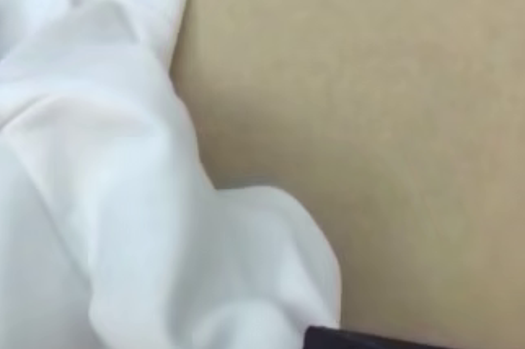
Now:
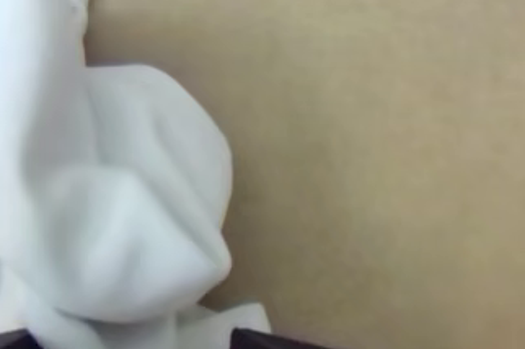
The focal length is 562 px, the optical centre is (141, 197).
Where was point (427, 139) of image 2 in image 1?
[461, 192]
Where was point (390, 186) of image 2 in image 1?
[426, 233]
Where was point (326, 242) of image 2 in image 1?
[369, 281]
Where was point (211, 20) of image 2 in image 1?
[275, 81]
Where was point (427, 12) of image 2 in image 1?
[465, 76]
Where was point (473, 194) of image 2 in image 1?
[500, 242]
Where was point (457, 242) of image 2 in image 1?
[483, 284]
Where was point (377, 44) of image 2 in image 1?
[419, 106]
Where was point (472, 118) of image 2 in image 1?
[501, 173]
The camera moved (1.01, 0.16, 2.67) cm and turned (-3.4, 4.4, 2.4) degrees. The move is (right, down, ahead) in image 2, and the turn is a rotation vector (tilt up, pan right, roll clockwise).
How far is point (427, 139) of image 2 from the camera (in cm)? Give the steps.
Same point in image 1: (461, 192)
Lens distortion: too large to triangulate
Estimated depth ≈ 18.3 cm
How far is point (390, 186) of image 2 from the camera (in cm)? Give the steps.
Same point in image 1: (426, 233)
Lens distortion: too large to triangulate
Estimated depth ≈ 18.4 cm
